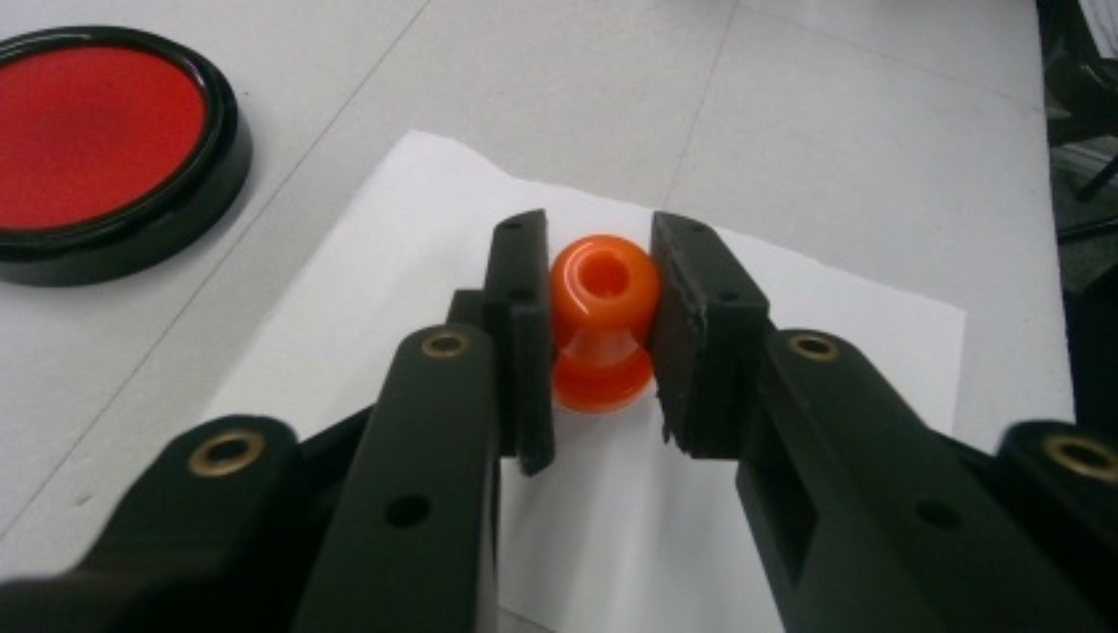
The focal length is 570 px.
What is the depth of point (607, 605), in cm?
10.7
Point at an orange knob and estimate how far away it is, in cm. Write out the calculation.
Pixel: (602, 270)
Opposite edges: (605, 236), (605, 410)
Size in pixels = 410 - 236 = 174 px
Physical size ≈ 3.2 cm
Distance from the camera = focal length × physical size / size in pixels = 570 × 3.2 / 174 = 10.5 cm
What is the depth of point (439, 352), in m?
0.073
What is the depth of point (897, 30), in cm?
20.1
